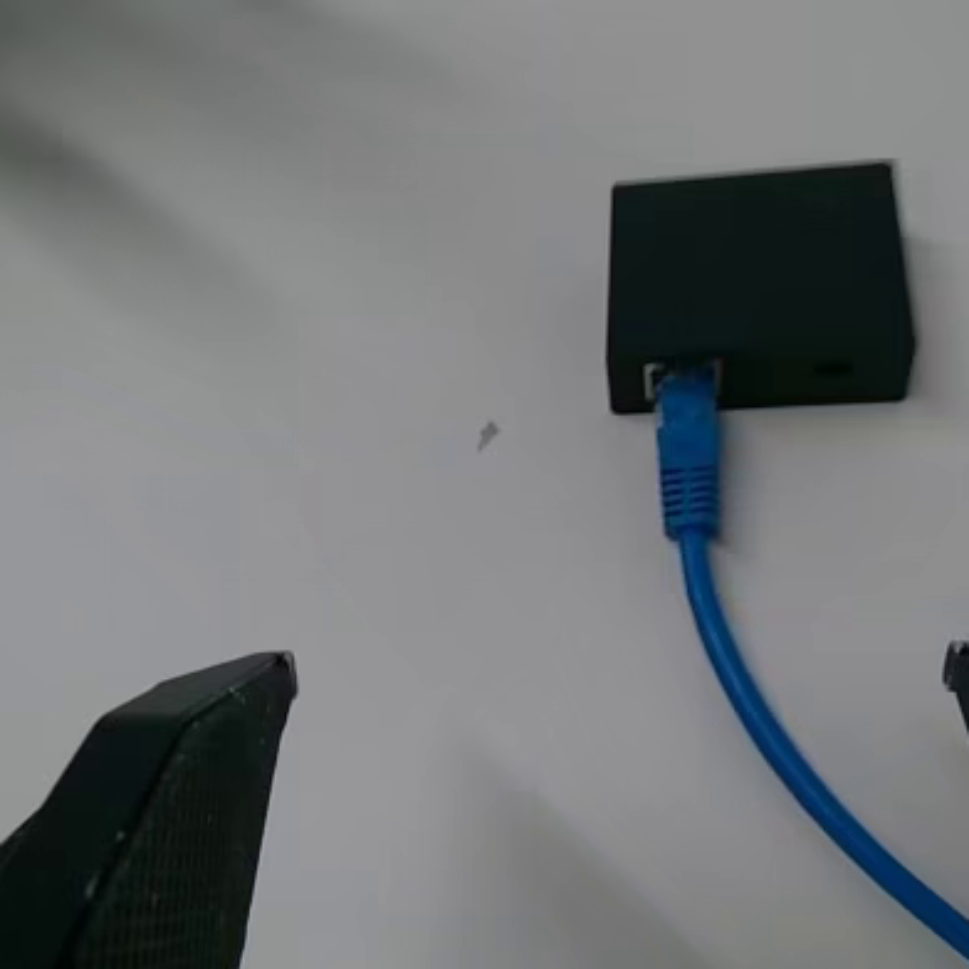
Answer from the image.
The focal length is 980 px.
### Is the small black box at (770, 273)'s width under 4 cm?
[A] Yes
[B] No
[B] No

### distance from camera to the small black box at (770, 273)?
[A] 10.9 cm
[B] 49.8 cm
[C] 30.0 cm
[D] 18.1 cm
[D] 18.1 cm

